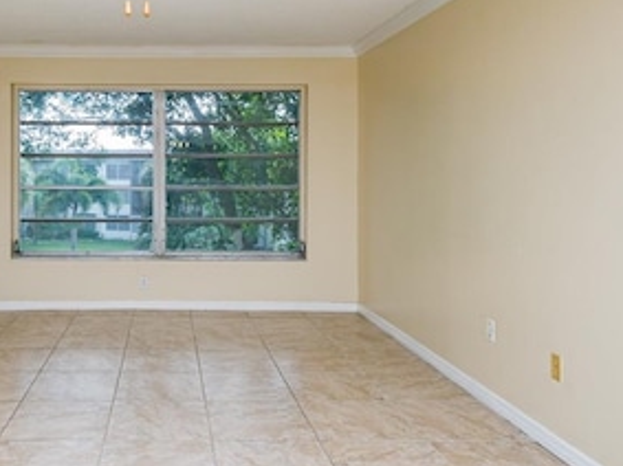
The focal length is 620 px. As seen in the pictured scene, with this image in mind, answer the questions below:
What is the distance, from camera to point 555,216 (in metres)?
3.05

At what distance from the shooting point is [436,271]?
4.26 metres

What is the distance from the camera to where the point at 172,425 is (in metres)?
3.05

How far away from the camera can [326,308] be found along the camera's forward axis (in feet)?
19.1

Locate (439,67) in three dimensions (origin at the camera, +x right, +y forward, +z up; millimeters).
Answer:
(766, 4120, 1067)

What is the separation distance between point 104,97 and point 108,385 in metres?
2.93

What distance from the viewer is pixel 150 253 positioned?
556 centimetres

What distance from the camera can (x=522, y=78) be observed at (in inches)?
127

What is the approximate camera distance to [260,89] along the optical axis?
5.62 metres

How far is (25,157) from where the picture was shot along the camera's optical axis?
5233mm

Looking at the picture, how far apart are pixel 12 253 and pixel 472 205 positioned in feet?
12.7

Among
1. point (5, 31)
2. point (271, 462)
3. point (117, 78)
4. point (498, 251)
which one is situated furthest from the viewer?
point (117, 78)

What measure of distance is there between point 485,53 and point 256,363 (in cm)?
232

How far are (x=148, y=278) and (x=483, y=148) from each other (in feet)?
10.4

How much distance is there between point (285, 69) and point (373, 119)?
939 millimetres

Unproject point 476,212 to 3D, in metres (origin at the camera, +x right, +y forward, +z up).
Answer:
(0.87, 3.72, 0.13)

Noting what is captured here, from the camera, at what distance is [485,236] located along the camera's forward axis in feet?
12.0

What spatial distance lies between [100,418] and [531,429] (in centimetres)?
206

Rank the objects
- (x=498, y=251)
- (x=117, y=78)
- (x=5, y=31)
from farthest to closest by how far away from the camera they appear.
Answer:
(x=117, y=78) > (x=5, y=31) > (x=498, y=251)

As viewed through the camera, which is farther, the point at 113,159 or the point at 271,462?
the point at 113,159

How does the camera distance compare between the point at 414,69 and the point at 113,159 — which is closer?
the point at 414,69

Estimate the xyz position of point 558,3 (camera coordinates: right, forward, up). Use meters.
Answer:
(1.04, 2.96, 1.03)

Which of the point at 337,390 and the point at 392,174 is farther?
the point at 392,174
